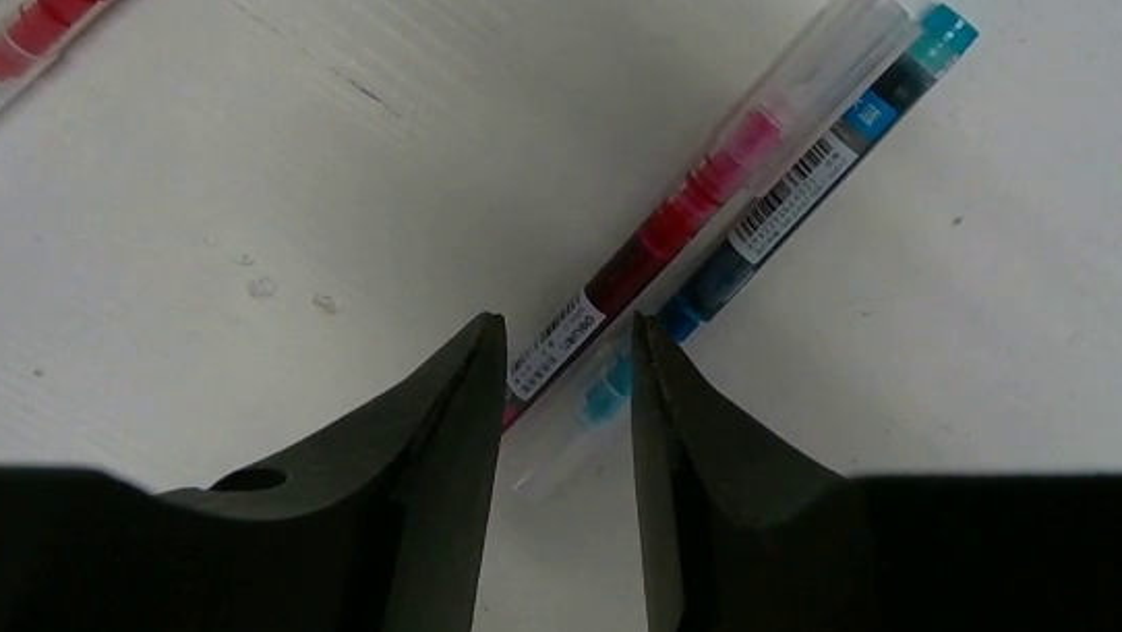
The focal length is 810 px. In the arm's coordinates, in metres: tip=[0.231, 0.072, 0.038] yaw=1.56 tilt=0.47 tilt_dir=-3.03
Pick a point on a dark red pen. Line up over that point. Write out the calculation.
Dark red pen: at (23, 32)
Spot straight below the gripper: (581, 261)
Offset right in the picture ≈ -0.110 m
Offset up in the picture ≈ 0.049 m
Picture right, in the arm's axes = (cos(yaw), sin(yaw)) = (cos(1.56), sin(1.56)) = (0.011, 1.000)
Picture up, in the arm's axes = (-sin(yaw), cos(yaw)) = (-1.000, 0.011)
Move = offset right · picture right + offset up · picture up = -0.110 · (0.011, 1.000) + 0.049 · (-1.000, 0.011) = (-0.050, -0.109) m
New position = tip + move = (0.231, 0.072) + (-0.050, -0.109) = (0.181, -0.037) m
Length of the move = √((-0.050)² + (-0.109)²) = 0.120 m
Lined up already (within 0.02 m)? 0.120 ≥ 0.02, so no
